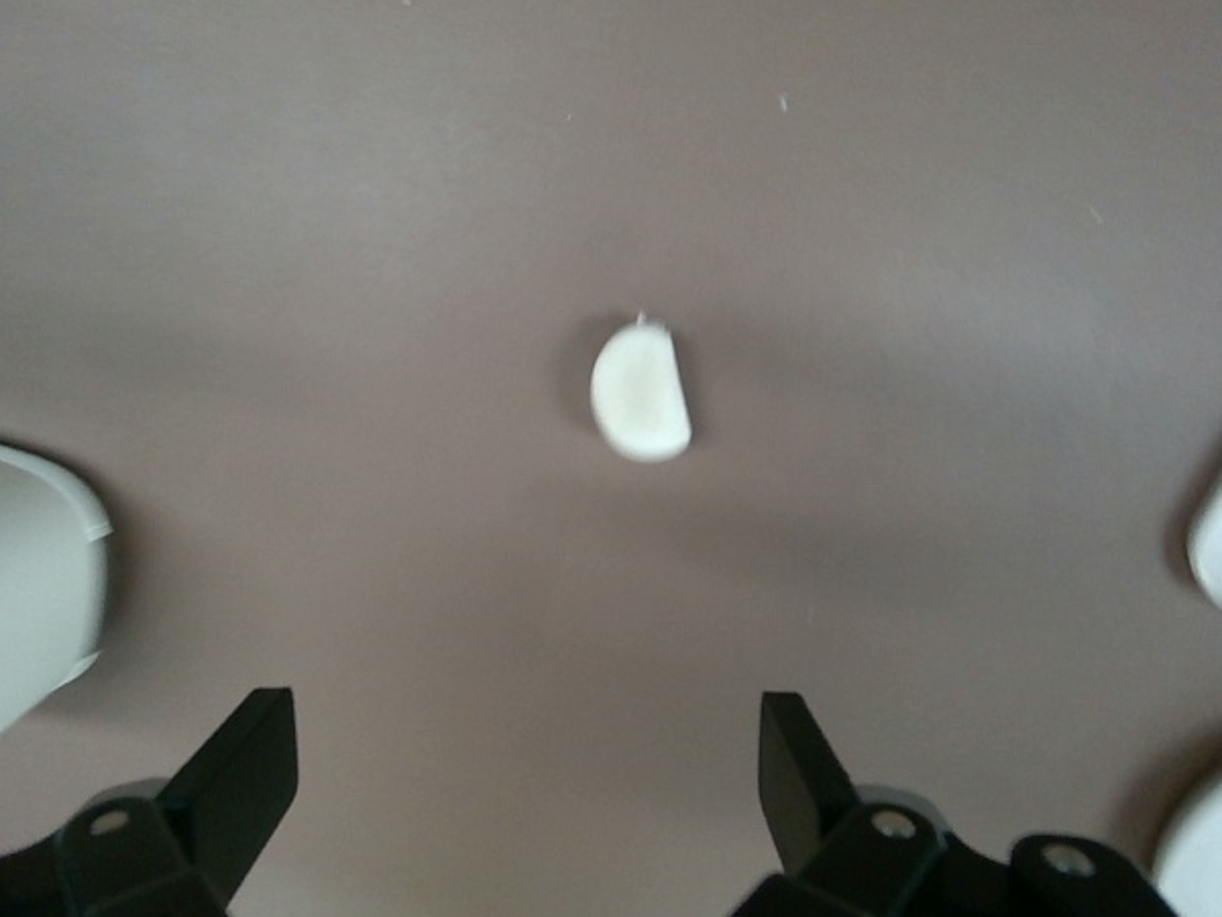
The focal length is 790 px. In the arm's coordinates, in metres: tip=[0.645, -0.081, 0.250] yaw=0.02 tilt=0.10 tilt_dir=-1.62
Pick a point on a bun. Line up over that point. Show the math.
Bun: at (642, 394)
Spot straight below the gripper: (560, 466)
Offset right in the picture ≈ 0.041 m
Offset up in the picture ≈ 0.041 m
Picture right, in the arm's axes = (cos(yaw), sin(yaw)) = (cos(0.02), sin(0.02)) = (1.000, 0.020)
Picture up, in the arm's axes = (-sin(yaw), cos(yaw)) = (-0.020, 1.000)
Move = offset right · picture right + offset up · picture up = 0.041 · (1.000, 0.020) + 0.041 · (-0.020, 1.000) = (0.040, 0.042) m
New position = tip + move = (0.645, -0.081) + (0.040, 0.042) = (0.685, -0.039) m
Length of the move = √(0.040² + 0.042²) = 0.058 m
Lined up before moving (within 0.02 m)? 0.058 ≥ 0.02, so no
